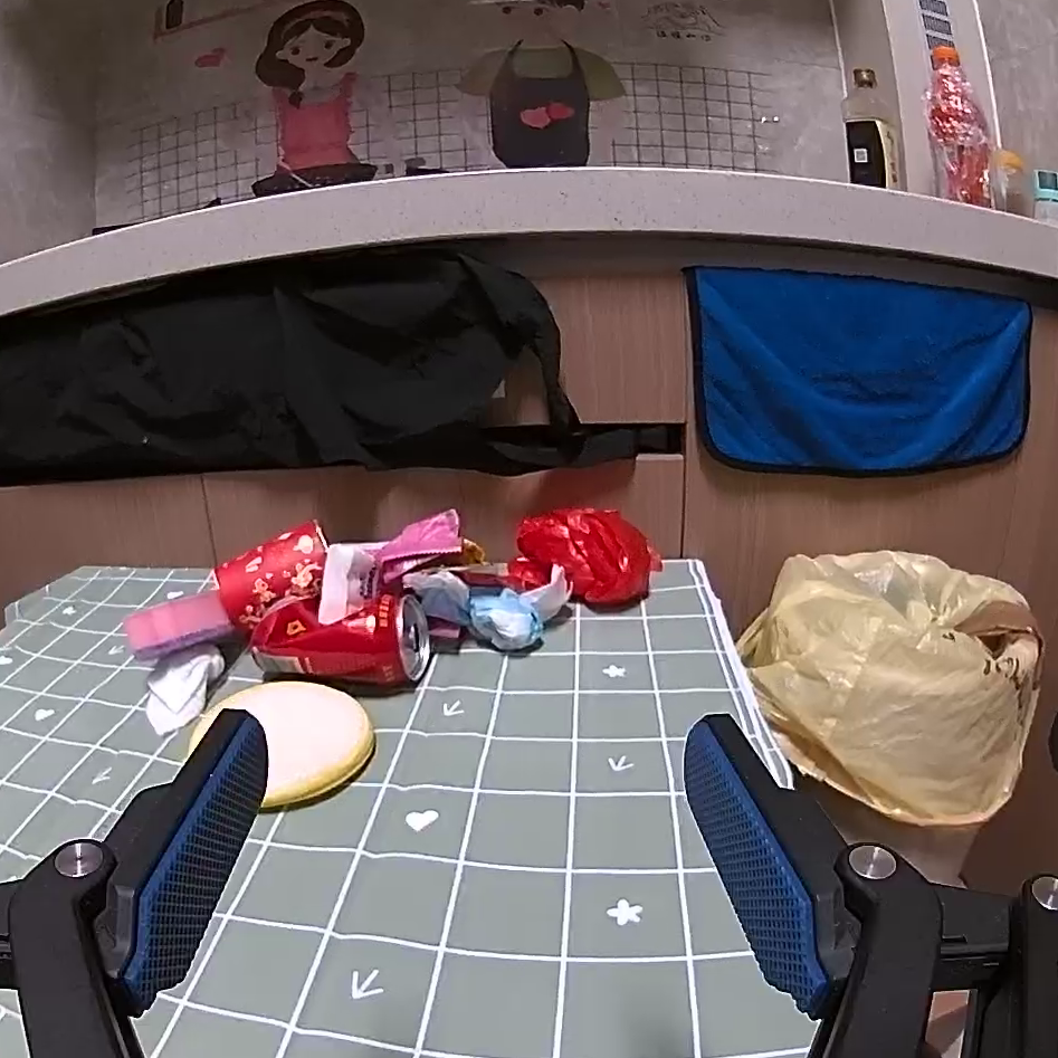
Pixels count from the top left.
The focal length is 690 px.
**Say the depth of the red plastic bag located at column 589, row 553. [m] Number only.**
0.499

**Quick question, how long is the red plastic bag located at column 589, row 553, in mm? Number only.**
110

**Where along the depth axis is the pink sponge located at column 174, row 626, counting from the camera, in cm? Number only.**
40.4

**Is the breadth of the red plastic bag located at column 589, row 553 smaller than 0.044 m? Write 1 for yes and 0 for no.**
0

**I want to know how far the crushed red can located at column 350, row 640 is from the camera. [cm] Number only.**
40.3

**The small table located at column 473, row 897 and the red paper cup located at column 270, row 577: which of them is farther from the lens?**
red paper cup

